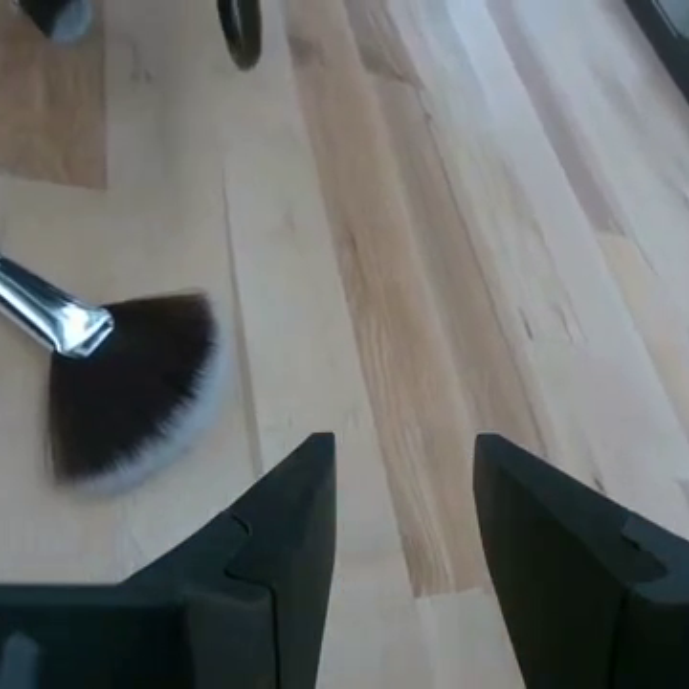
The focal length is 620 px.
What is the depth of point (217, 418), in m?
0.19
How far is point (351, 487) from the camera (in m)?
0.20
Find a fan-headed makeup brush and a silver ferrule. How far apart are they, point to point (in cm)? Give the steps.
Fan-headed makeup brush: at (138, 351), depth ≈ 18.7 cm
Silver ferrule: at (69, 326), depth ≈ 17.4 cm
Offset across the image ≈ 1.7 cm
Depth offset = 18.7 - 17.4 = 1.3 cm
Distance = sqrt(offset across the image^2 + depth offset^2) = sqrt(1.7^2 + 1.3^2) = 2.1 cm
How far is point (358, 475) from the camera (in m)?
0.20
